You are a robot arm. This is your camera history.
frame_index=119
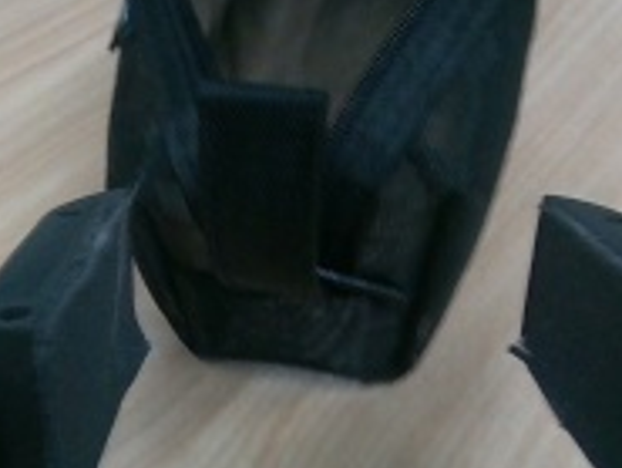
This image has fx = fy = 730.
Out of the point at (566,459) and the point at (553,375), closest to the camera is the point at (553,375).
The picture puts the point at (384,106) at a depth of twelve centimetres.
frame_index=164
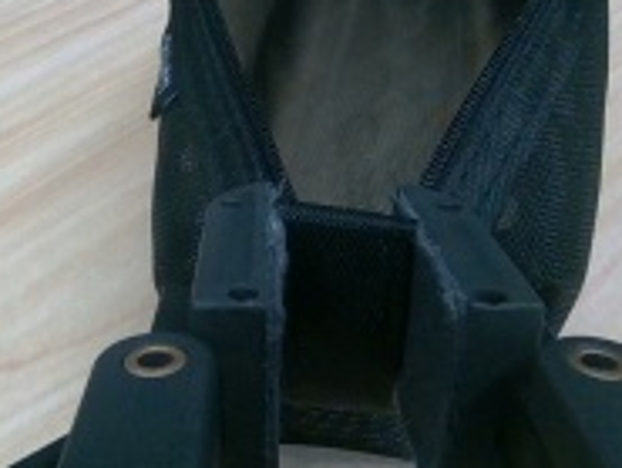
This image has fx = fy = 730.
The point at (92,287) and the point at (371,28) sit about thirteen centimetres from each other.
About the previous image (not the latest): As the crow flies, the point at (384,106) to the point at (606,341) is five centimetres.
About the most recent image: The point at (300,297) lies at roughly nine centimetres from the camera.
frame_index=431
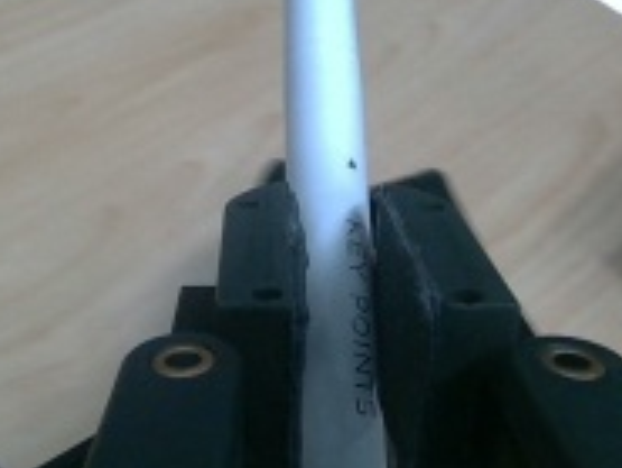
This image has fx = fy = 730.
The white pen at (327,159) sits twelve centimetres from the camera.
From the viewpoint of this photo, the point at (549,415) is seven centimetres away.
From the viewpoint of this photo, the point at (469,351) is eight centimetres away.
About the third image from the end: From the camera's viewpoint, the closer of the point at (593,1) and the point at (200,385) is the point at (200,385).
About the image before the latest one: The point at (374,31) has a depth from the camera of twenty-five centimetres.
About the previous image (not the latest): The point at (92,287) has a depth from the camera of nineteen centimetres.
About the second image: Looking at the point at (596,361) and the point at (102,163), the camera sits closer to the point at (596,361).
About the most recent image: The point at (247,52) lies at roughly thirty-six centimetres from the camera.
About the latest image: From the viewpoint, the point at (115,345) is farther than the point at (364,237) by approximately fifteen centimetres.
